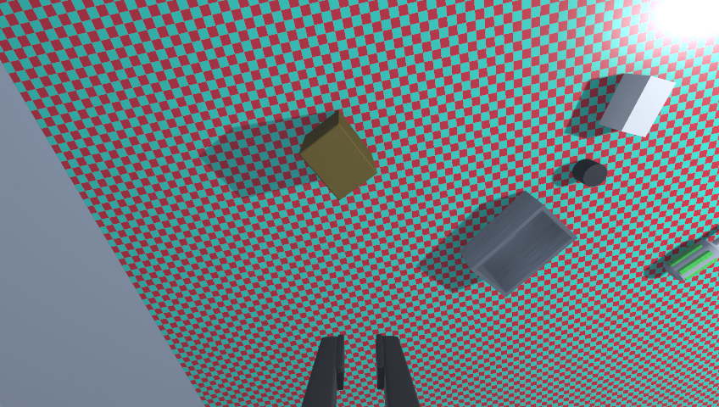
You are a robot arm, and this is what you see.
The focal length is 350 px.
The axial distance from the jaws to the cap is 24.1 cm.
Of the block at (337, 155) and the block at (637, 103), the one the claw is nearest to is the block at (337, 155).
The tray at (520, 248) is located 34.1 cm from the end effector's fingertips.
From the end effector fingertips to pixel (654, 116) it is 36.7 cm.
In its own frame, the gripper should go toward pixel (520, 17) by 14.8 cm to the right and 12.0 cm up.
